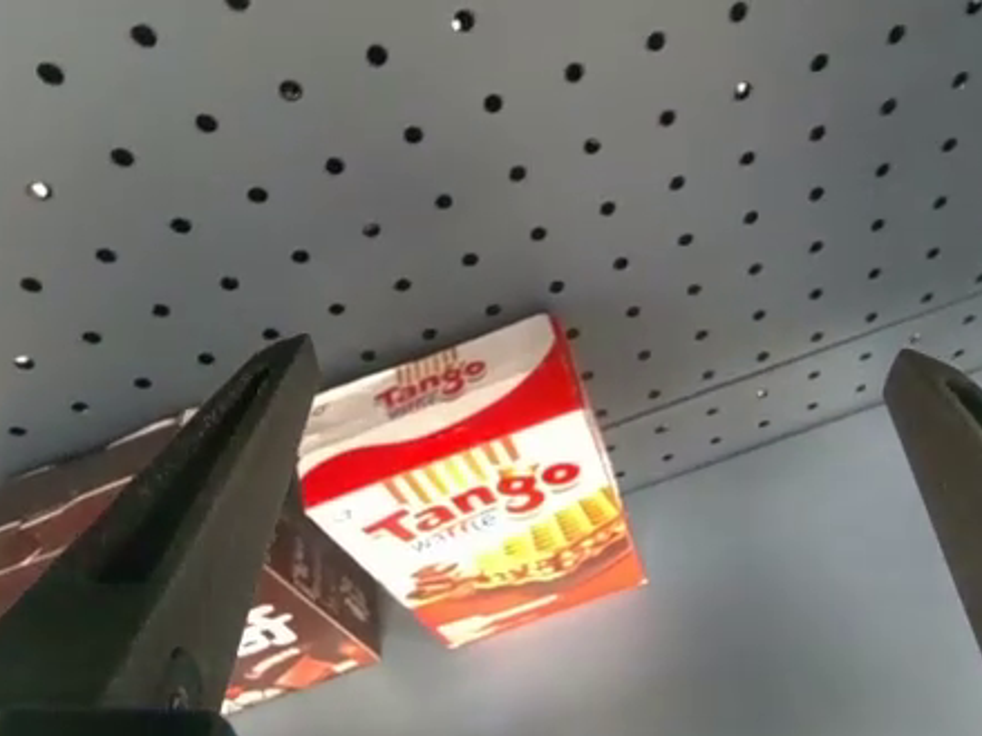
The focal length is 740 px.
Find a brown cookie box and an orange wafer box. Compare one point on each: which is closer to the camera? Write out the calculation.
Brown cookie box: at (312, 627), depth: about 31.3 cm
Orange wafer box: at (457, 473), depth: about 24.6 cm
Comparison: 24.6 < 31.3
Closer: orange wafer box
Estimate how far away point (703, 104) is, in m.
0.228
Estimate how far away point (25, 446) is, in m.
0.267
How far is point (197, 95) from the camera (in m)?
0.190
